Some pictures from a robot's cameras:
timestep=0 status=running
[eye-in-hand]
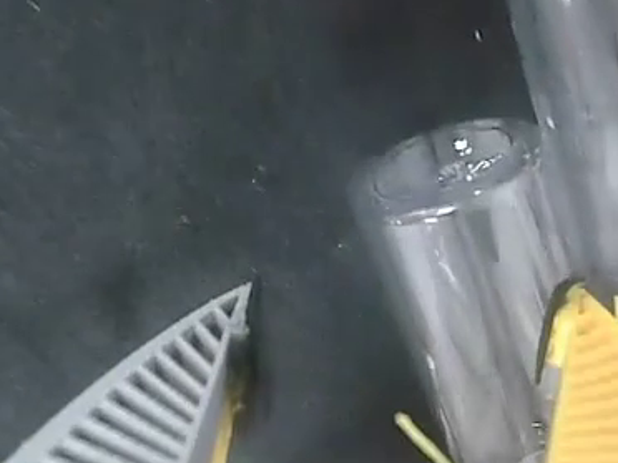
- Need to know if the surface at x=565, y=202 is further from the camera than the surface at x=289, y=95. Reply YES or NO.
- NO.
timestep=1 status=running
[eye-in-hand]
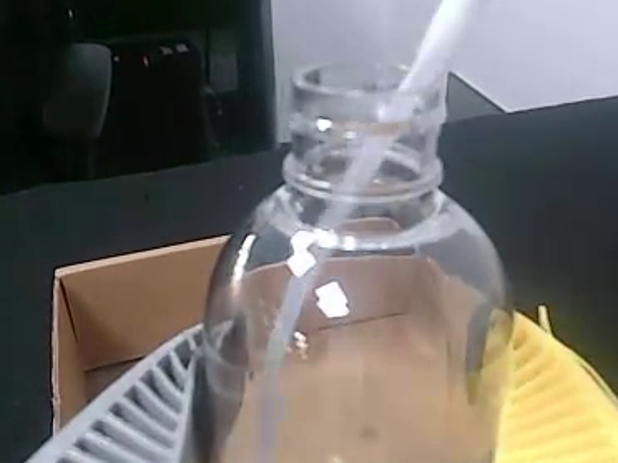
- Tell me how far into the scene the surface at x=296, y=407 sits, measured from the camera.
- 3.9 inches.
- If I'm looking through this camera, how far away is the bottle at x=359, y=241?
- 3.8 inches.
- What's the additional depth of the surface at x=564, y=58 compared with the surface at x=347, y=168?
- 39.5 inches.
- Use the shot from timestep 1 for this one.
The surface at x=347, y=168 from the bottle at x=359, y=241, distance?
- 0.4 inches.
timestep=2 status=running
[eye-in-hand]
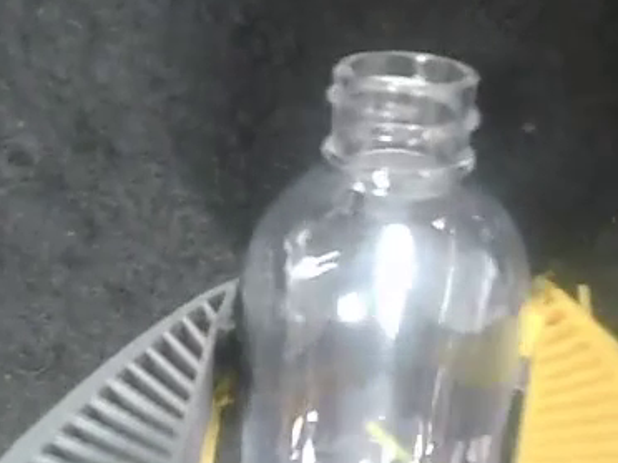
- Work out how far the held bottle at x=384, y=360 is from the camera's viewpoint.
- 4.0 inches.
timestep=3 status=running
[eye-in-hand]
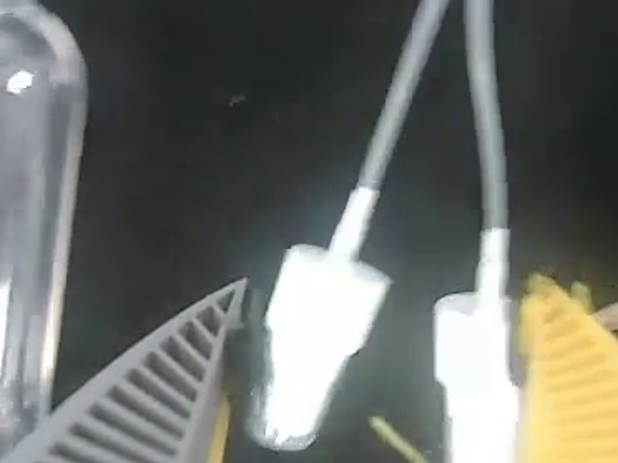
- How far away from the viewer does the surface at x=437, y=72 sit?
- 7.4 inches.
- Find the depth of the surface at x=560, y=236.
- 7.5 inches.
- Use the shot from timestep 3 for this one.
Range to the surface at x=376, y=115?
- 7.4 inches.
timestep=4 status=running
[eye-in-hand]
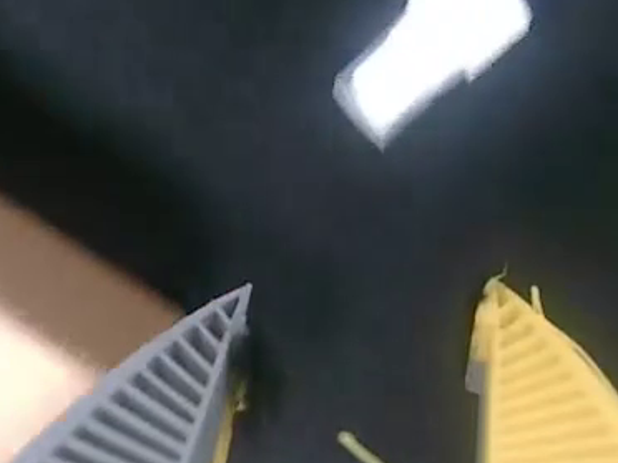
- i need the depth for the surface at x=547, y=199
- 7.2 inches.
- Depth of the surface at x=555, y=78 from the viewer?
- 6.9 inches.
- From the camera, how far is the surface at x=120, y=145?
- 7.6 inches.
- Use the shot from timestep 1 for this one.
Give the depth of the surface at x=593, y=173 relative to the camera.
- 19.4 inches.
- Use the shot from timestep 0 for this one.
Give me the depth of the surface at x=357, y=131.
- 6.9 inches.
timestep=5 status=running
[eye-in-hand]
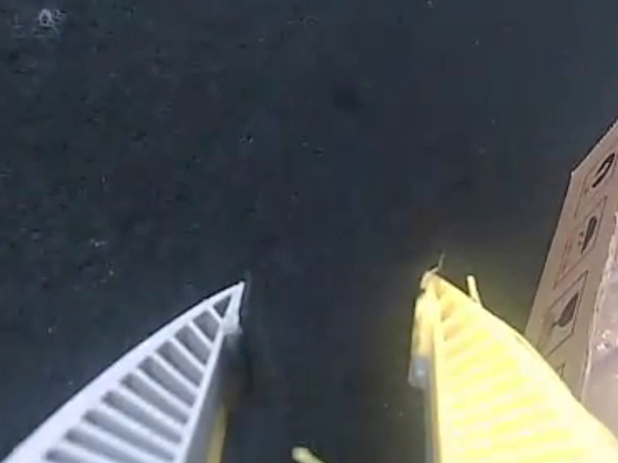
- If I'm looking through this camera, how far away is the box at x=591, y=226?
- 8.4 inches.
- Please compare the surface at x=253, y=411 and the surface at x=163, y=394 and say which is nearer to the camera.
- The surface at x=163, y=394.
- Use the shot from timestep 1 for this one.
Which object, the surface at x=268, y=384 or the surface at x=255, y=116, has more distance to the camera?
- The surface at x=255, y=116.
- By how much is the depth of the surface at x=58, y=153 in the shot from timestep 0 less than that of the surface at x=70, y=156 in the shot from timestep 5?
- 1.6 inches.
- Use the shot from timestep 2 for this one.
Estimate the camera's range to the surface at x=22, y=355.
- 5.6 inches.
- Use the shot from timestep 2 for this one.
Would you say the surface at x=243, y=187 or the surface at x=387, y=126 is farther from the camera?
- The surface at x=243, y=187.
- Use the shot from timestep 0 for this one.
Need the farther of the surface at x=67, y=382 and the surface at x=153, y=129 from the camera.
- The surface at x=67, y=382.
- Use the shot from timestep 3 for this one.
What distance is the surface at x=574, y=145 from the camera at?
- 7.4 inches.
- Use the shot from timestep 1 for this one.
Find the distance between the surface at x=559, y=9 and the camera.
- 43.2 inches.
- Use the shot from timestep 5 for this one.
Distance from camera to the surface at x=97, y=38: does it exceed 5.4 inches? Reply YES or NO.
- YES.
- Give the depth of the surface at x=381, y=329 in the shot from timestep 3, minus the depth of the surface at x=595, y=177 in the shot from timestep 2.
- 2.7 inches.
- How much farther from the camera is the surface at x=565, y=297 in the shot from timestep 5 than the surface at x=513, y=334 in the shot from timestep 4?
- 3.6 inches.
